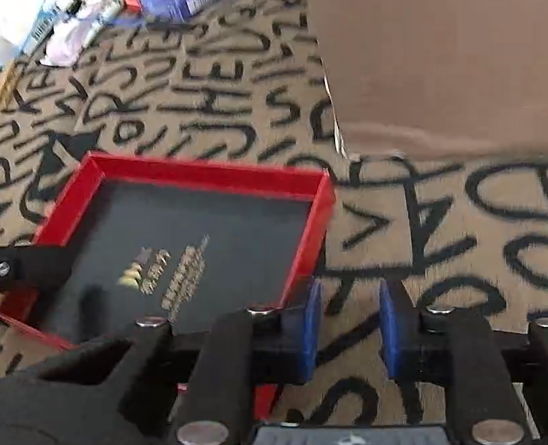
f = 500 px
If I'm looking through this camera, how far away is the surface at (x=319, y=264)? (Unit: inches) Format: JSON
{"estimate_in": 8.1}

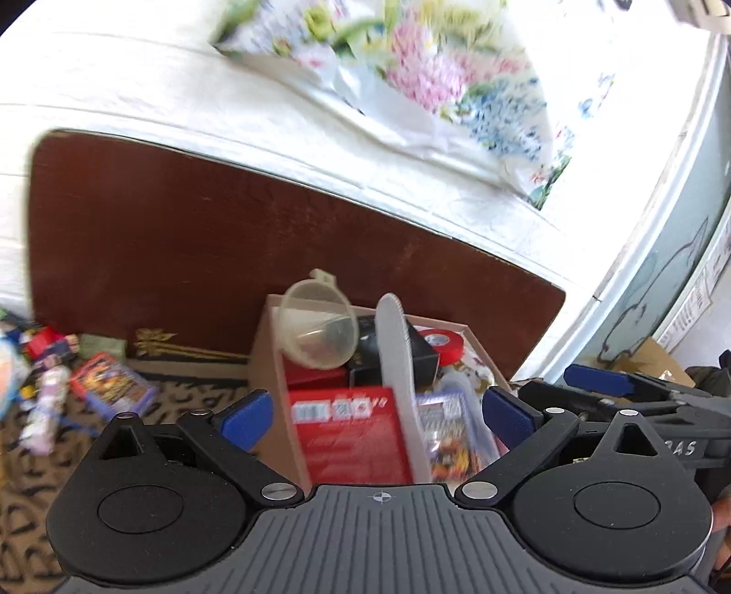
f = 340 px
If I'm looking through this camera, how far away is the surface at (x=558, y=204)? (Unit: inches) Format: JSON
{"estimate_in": 20.3}

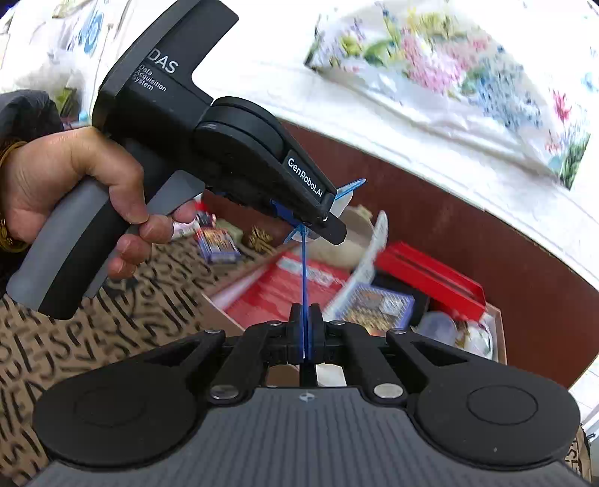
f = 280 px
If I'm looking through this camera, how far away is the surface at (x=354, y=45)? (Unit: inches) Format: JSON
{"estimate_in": 12.7}

